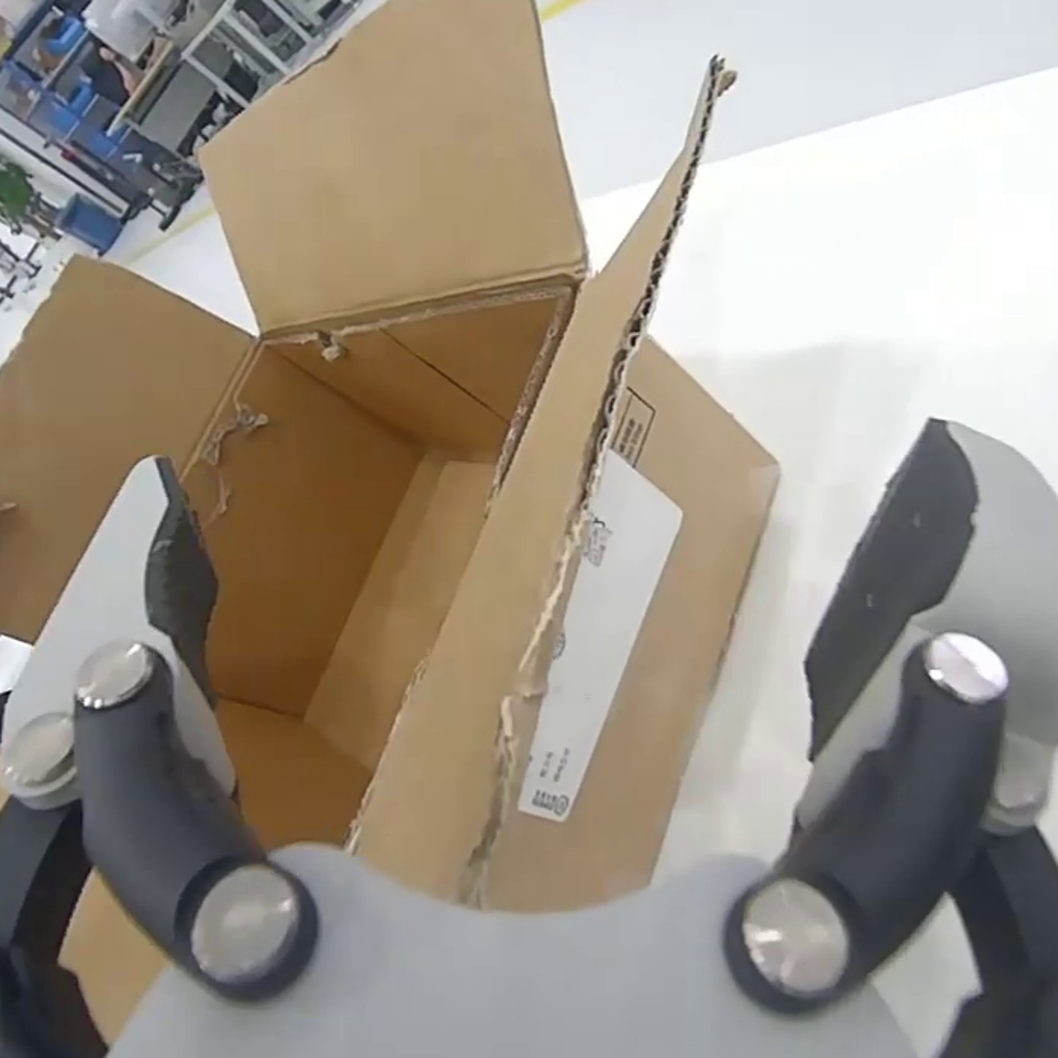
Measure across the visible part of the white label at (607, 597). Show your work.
Real size ≈ 12.7 cm
Edge pixels: (535, 815), (647, 478)
Size in pixels = √((647 - 535)² + (815 - 478)²) = 355 px
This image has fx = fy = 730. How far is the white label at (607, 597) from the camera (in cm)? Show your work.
Distance from the camera = focal length · real size / size in pixels = 730 · 12.7 / 355 = 26.1 cm
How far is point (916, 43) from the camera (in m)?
1.274
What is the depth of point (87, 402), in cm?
43.8
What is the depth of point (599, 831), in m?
0.278
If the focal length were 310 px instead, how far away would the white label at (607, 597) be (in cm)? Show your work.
Distance from the camera = focal length · real size / size in pixels = 310 · 12.7 / 355 = 11.1 cm
